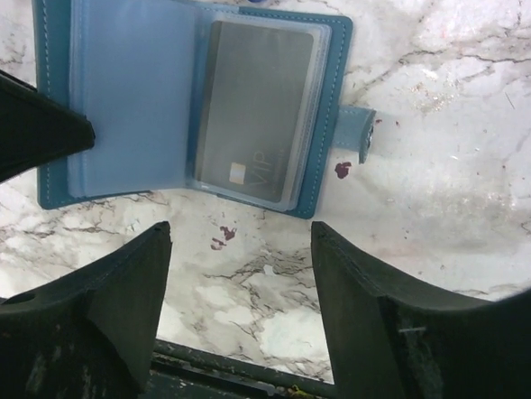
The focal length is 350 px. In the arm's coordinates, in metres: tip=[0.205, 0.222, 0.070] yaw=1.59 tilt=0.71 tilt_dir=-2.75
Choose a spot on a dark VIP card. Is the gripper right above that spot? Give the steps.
Dark VIP card: at (257, 64)
Where the gripper would land: (270, 201)
Gap right in the picture: about -0.005 m
Gap up in the picture: about 0.072 m
Picture right, in the arm's axes = (cos(yaw), sin(yaw)) = (cos(1.59), sin(1.59)) = (-0.019, 1.000)
Picture up, in the arm's axes = (-sin(yaw), cos(yaw)) = (-1.000, -0.019)
Move = gap right * picture right + gap up * picture up = -0.005 * (-0.019, 1.000) + 0.072 * (-1.000, -0.019) = (-0.072, -0.006) m
Target = tip + move = (0.205, 0.222) + (-0.072, -0.006) = (0.133, 0.216) m
Distance to move = sqrt((-0.072)^2 + (-0.006)^2) = 0.072 m
Lined up (within 0.02 m)? 0.072 >= 0.02, so no
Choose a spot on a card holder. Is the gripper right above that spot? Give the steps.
Card holder: at (213, 98)
Where the gripper would land: (270, 201)
Gap right in the picture: about -0.029 m
Gap up in the picture: about 0.057 m
Picture right, in the arm's axes = (cos(yaw), sin(yaw)) = (cos(1.59), sin(1.59)) = (-0.019, 1.000)
Picture up, in the arm's axes = (-sin(yaw), cos(yaw)) = (-1.000, -0.019)
Move = gap right * picture right + gap up * picture up = -0.029 * (-0.019, 1.000) + 0.057 * (-1.000, -0.019) = (-0.056, -0.030) m
Target = tip + move = (0.205, 0.222) + (-0.056, -0.030) = (0.149, 0.192) m
Distance to move = sqrt((-0.056)^2 + (-0.030)^2) = 0.064 m
Lined up (within 0.02 m)? 0.064 >= 0.02, so no
